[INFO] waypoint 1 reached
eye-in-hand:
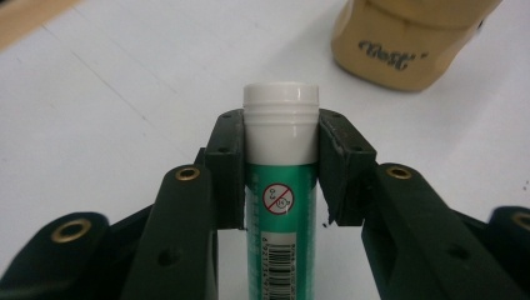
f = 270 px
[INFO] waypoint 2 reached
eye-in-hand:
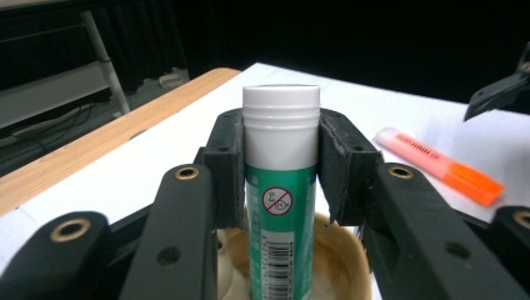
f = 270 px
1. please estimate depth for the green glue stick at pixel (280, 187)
9.4cm.
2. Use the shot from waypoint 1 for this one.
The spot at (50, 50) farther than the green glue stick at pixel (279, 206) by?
13.6cm.
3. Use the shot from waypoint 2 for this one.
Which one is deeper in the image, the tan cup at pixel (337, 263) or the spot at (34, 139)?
The spot at (34, 139).
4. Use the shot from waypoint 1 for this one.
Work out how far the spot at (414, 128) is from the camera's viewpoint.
18.1cm.
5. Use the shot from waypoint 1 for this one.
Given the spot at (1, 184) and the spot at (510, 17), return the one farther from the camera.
The spot at (510, 17).
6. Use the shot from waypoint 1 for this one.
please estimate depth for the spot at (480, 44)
20.6cm.
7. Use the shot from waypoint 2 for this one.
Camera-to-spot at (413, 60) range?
85.9cm.
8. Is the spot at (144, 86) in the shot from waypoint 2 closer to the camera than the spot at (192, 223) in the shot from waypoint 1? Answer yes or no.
No.
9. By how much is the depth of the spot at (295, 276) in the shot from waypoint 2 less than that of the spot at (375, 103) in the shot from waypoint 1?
9.1cm.
